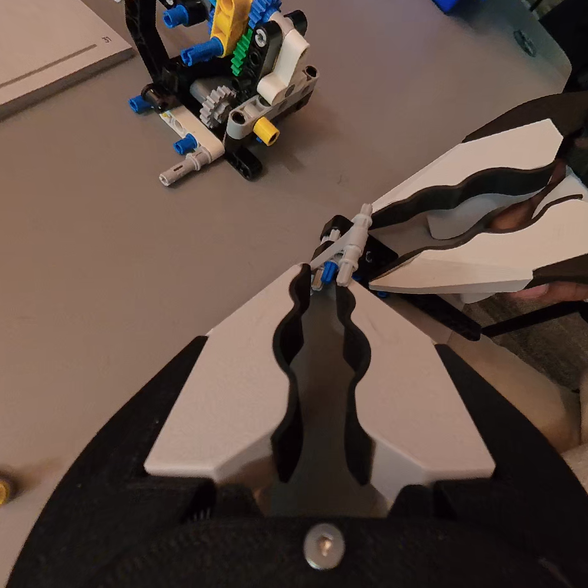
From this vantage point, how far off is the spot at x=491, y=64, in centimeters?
30.9cm
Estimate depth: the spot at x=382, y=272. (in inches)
5.9in
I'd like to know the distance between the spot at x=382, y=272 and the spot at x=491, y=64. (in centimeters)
29.2cm
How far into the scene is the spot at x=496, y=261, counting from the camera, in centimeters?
13.2cm
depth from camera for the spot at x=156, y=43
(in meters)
0.155m
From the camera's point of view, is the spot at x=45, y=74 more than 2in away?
yes
